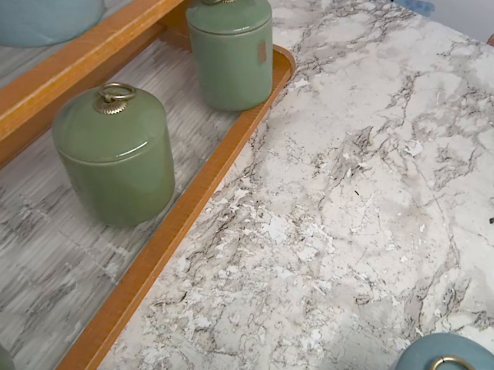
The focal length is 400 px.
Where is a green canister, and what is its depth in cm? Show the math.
Pixel: (108, 129)
Edge pixels: (94, 89), (147, 220)
Span in pixels = √((147 − 94)² + (220 − 89)²) = 141 px
Actual span ≈ 9.7 cm
Depth = focal length × actual span ÷ span in pixels = 400 × 9.7 ÷ 141 = 27.5 cm
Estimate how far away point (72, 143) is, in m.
0.252
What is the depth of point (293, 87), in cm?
48.4
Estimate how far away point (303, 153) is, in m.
0.413
